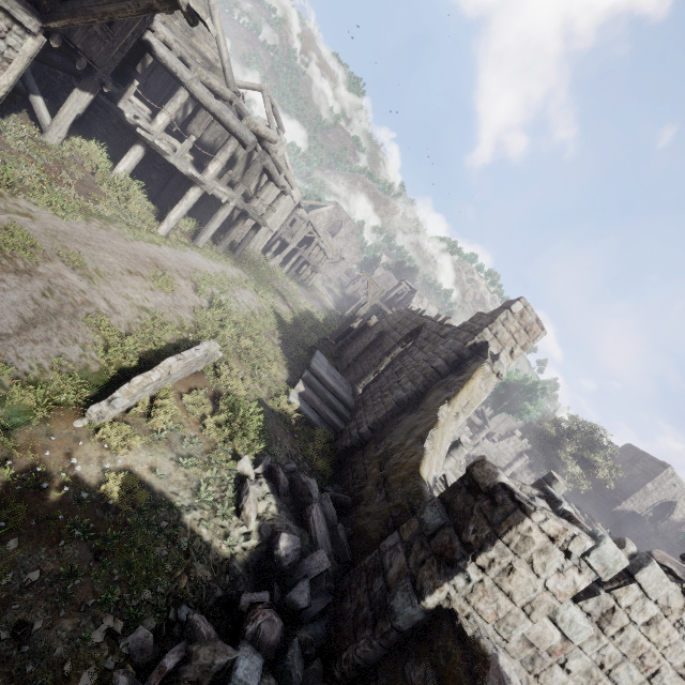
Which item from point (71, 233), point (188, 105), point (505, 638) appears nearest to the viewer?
point (505, 638)

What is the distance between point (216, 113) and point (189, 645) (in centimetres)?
1441

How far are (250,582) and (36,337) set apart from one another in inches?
190

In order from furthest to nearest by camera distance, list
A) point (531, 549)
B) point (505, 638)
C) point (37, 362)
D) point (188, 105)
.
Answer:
point (188, 105) → point (37, 362) → point (505, 638) → point (531, 549)

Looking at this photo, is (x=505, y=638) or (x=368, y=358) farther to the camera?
(x=368, y=358)

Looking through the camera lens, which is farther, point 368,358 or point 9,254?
point 368,358

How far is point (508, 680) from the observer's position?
3.36 metres

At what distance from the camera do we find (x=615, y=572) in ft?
13.8

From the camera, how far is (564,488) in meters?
7.98

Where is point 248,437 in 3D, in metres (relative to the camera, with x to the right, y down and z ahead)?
(-1.96, 1.99, 7.18)

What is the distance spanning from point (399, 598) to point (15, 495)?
475 centimetres

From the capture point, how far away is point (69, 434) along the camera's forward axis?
4.70m

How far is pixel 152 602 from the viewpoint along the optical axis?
4.04 metres

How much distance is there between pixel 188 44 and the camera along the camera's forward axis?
46.0 feet

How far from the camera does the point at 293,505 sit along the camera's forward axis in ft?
22.2

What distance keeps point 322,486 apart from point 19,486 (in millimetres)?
6008

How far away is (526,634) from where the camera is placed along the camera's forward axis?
485 centimetres

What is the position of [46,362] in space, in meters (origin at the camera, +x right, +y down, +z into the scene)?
(-4.29, 0.29, 4.97)

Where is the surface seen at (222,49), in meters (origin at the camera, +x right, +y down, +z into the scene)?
(-4.89, -11.89, 13.91)

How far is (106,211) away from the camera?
10.2m

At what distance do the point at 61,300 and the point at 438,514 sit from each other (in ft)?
23.7

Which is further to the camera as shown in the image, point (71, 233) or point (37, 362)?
point (71, 233)

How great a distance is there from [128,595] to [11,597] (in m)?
1.08
